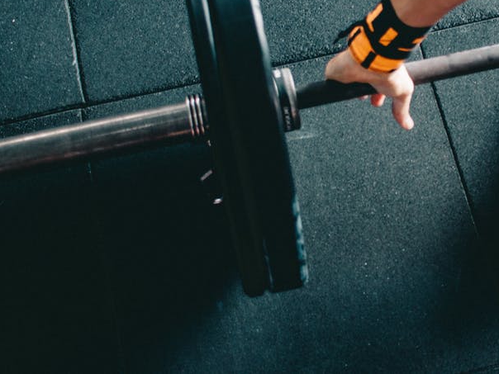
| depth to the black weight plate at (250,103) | 33.4 inches |
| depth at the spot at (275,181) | 34.5 inches |
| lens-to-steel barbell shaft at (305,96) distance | 41.6 inches |
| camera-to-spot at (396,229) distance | 52.5 inches |
